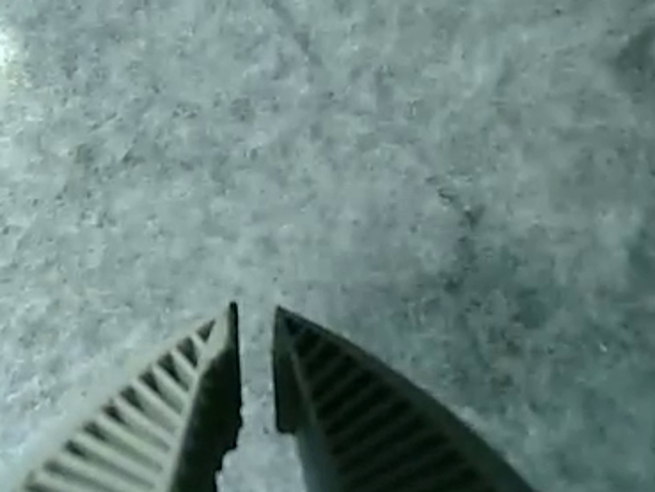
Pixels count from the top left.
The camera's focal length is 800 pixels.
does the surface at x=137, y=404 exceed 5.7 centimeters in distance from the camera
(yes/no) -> Yes.
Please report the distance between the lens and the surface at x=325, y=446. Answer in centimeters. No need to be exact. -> Depth: 10 centimeters.
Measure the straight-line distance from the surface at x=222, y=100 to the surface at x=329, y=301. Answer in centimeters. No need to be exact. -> The distance is about 5 centimeters.
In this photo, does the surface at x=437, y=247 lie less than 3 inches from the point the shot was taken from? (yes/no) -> No.
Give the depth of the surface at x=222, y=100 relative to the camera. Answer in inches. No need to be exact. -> Estimated at 6 inches.
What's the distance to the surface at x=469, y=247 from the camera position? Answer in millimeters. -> 144 millimeters, roughly.
